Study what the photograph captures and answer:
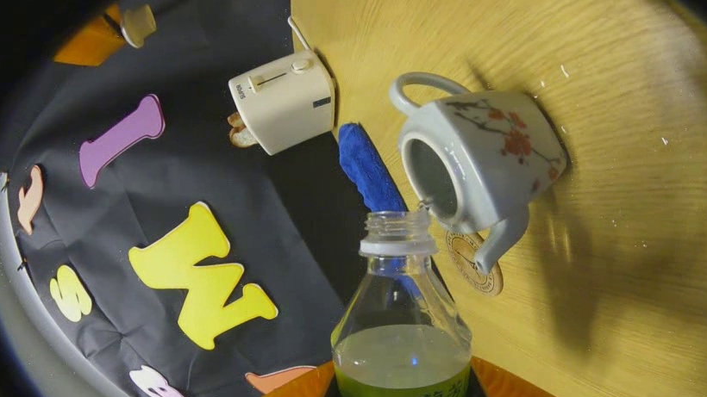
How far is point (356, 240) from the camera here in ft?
1.841

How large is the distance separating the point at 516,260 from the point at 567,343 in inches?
3.45

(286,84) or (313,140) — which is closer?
(286,84)

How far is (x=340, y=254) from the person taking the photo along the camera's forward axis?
0.557 m

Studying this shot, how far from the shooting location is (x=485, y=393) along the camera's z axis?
0.069 meters

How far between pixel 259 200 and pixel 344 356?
499 mm

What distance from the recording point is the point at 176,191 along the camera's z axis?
20.82 inches

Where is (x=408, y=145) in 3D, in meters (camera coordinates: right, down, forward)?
(0.021, -0.025, 0.108)

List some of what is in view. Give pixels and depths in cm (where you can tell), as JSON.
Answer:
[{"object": "water bottle", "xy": [403, 379]}, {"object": "teapot", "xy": [477, 159], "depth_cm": 8.0}]

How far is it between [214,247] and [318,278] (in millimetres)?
244

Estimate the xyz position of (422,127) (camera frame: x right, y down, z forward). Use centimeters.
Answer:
(2.4, -3.0, 9.5)

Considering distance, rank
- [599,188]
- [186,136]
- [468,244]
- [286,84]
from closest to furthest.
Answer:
[599,188]
[468,244]
[286,84]
[186,136]

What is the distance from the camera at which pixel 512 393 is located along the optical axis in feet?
0.211

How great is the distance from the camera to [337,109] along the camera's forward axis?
44.0 cm

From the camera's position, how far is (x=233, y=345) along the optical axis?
551mm

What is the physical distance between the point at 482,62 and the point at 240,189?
52.3 cm

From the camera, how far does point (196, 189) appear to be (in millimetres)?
533

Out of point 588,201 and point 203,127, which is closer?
point 588,201
